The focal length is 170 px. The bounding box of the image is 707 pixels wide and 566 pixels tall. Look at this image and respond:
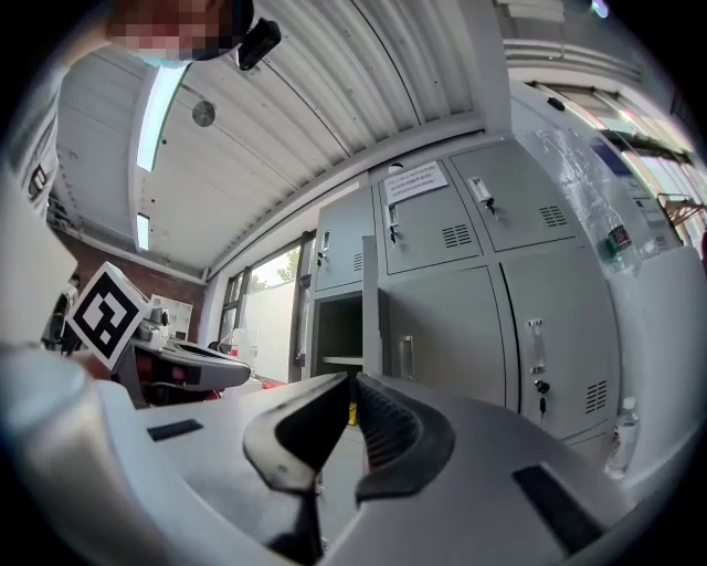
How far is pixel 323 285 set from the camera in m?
0.60

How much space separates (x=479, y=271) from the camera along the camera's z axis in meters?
0.34

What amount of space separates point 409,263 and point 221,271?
13.067 ft

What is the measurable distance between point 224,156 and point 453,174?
2028 mm

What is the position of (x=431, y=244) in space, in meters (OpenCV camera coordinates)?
(0.215, -0.117, 0.427)

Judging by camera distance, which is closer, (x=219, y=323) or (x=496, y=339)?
(x=496, y=339)

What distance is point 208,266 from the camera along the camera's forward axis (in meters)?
3.27

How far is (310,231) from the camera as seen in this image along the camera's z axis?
6.697ft

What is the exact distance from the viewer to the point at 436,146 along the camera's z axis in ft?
3.47

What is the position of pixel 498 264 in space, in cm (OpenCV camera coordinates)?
(34.2, -5.4, 31.8)

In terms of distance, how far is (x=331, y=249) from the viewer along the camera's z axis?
2.096ft

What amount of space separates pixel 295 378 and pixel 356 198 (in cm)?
161.3

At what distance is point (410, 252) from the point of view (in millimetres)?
457

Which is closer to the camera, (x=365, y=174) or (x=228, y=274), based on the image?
(x=365, y=174)

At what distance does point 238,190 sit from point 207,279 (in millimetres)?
3005

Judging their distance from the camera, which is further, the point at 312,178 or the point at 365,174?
the point at 312,178

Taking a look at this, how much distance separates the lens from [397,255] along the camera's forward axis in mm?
476
